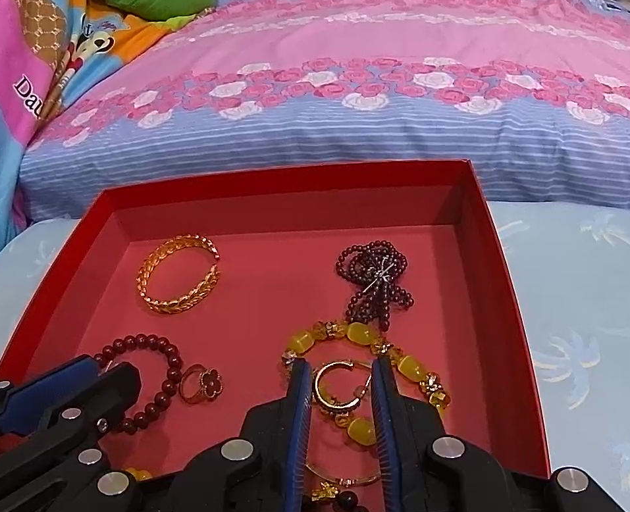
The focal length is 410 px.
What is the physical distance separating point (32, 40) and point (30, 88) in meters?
0.09

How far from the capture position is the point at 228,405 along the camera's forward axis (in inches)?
7.14

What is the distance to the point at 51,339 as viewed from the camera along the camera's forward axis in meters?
0.20

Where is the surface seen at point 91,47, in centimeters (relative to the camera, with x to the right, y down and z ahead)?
(-35.7, -33.1, 51.4)

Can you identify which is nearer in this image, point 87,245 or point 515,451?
point 515,451

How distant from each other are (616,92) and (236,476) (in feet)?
1.47

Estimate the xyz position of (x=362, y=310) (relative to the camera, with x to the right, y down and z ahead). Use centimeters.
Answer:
(2.4, 2.7, 20.3)

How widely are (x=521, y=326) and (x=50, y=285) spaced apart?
0.783ft

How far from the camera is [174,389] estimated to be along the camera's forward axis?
7.42 inches

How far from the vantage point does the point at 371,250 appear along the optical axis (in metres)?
0.23

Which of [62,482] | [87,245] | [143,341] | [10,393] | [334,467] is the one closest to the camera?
[62,482]

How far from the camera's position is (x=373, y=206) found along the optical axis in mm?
241

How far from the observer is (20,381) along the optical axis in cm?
16.8

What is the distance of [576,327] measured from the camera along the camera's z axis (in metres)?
0.18

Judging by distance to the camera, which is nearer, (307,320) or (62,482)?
(62,482)

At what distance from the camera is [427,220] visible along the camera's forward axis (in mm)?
243

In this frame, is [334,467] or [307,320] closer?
[334,467]

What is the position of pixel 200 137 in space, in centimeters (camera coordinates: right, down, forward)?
(-9.5, -9.8, 31.7)

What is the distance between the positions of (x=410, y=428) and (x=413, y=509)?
2.4 cm

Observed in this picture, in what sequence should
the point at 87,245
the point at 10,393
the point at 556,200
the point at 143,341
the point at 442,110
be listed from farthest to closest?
the point at 442,110 → the point at 556,200 → the point at 87,245 → the point at 143,341 → the point at 10,393

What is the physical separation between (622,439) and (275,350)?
0.17 m

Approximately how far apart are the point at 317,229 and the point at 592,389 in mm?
183

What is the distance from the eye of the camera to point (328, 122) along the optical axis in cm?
29.5
